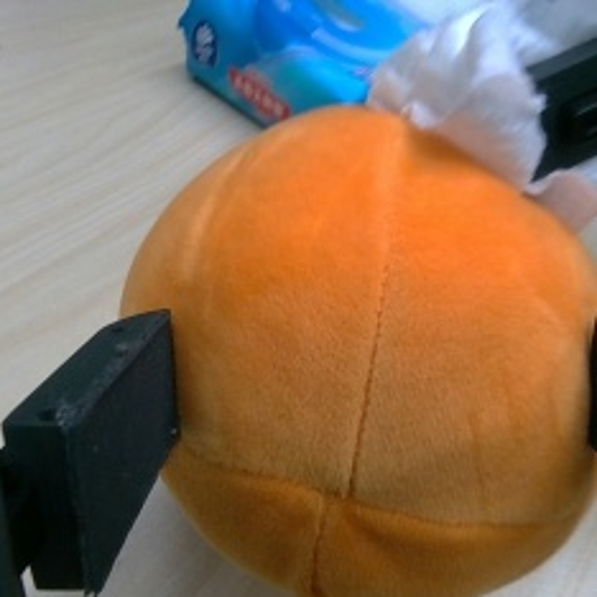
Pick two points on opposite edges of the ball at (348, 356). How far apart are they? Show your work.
Physical span ≈ 9.2 cm
Opposite edges: (153, 226), (582, 512)
Apparent span = √((582 − 153)² + (512 − 226)²) = 516 px
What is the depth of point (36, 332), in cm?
21.2
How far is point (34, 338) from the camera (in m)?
0.210
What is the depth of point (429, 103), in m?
0.098
